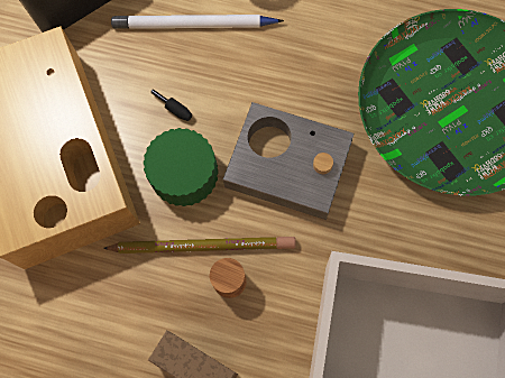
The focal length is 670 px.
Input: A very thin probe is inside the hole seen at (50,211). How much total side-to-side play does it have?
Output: 24 mm.
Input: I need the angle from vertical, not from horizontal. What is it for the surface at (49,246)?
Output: 0 deg.
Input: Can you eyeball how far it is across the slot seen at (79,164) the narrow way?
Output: 24 mm.
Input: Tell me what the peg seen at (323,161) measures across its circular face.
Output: 15 mm.
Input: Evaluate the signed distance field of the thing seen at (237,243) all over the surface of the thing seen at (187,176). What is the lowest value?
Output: 28 mm.
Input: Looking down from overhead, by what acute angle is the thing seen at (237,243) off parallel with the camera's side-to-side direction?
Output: 1 deg.
